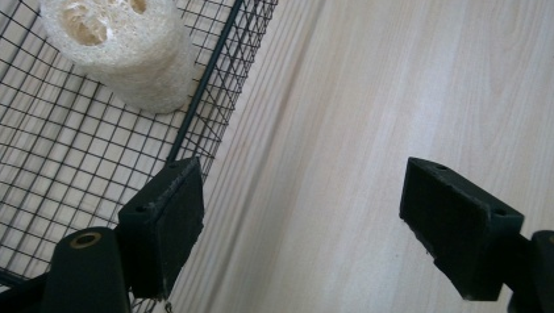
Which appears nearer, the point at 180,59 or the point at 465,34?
the point at 180,59

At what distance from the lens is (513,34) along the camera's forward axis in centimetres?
22.3

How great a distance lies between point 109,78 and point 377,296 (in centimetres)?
21.2

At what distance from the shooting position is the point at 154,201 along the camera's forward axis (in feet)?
0.22

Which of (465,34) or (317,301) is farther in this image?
(465,34)

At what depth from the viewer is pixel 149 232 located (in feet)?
0.21

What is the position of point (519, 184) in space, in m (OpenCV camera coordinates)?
(0.174, 0.020, 0.202)

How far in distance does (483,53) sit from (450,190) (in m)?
0.20

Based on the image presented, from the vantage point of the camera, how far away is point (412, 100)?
0.21m

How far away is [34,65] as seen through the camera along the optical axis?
0.724 ft

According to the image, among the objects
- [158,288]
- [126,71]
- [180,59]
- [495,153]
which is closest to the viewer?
[158,288]

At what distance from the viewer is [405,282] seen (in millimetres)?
192

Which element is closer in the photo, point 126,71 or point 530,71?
point 126,71

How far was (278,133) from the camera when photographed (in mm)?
210

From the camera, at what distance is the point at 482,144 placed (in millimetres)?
208

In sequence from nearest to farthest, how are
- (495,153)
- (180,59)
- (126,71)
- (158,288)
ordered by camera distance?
(158,288), (126,71), (180,59), (495,153)

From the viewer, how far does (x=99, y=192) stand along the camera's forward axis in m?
0.20

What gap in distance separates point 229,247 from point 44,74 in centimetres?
19.6

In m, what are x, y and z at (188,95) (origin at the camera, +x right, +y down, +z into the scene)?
(-0.066, -0.046, 0.214)

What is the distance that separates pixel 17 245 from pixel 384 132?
271mm

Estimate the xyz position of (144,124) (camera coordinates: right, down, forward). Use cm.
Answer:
(-9.9, -2.4, 21.3)

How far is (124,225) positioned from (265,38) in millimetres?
194

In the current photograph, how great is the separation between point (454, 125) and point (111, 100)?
258 millimetres
